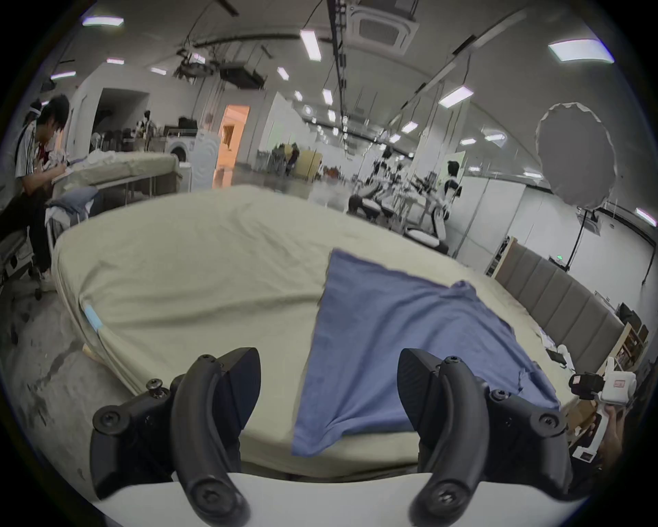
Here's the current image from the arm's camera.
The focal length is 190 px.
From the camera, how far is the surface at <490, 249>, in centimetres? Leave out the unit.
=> 239.4
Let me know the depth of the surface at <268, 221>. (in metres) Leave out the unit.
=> 0.634
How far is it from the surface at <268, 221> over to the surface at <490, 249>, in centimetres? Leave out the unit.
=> 327.0
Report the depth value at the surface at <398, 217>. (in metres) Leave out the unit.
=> 4.980
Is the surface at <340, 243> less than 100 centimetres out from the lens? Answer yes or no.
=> Yes.
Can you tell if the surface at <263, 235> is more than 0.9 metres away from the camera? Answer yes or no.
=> No.
